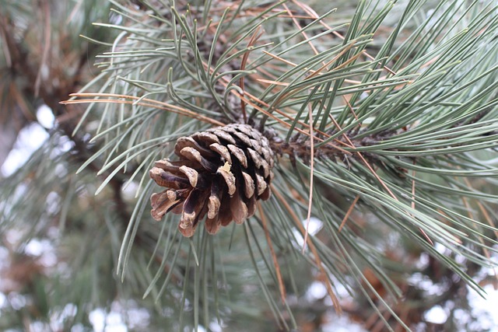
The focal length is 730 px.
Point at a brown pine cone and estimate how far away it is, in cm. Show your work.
Pixel: (215, 178)
Endpoints: (151, 212), (269, 147)
Span in the image = √((269 - 151)² + (212 - 147)²) = 135 px
Actual span ≈ 6.2 cm
Distance = focal length × actual span / span in the image = 730 × 6.2 / 135 = 33.5 cm
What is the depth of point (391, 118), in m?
0.365
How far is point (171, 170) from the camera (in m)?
0.333
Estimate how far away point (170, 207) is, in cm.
34.0
